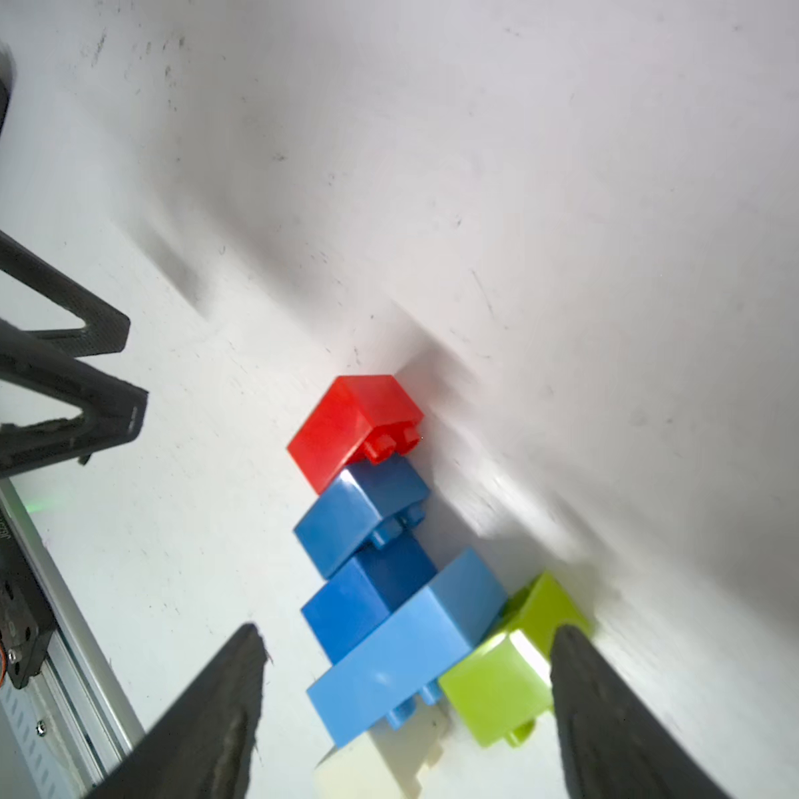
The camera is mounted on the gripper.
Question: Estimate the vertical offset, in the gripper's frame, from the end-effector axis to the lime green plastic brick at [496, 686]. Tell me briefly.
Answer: The gripper should go 1.1 inches down.

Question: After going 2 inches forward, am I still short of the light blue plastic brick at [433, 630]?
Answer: No

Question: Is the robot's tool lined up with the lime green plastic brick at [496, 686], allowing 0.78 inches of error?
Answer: No

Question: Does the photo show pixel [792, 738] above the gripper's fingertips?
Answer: No.

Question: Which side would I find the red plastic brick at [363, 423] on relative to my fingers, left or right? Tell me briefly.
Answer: Going by the photo, left.

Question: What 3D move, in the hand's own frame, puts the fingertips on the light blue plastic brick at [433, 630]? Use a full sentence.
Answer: Go 0.4 inches to the right, 0.8 inches down and 0.8 inches forward.

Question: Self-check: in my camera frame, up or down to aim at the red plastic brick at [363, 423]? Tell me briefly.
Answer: Up.

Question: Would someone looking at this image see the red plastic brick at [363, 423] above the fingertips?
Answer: Yes.

